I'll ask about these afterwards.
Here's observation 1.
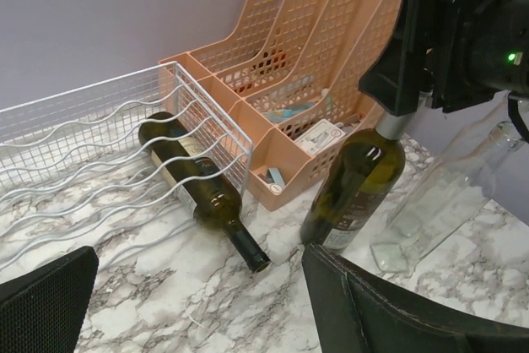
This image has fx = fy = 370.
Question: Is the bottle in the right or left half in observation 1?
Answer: right

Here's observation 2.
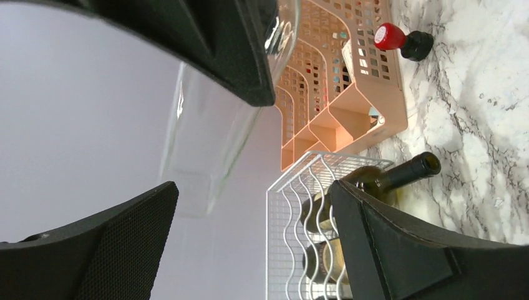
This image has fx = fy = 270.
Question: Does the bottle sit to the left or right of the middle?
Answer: right

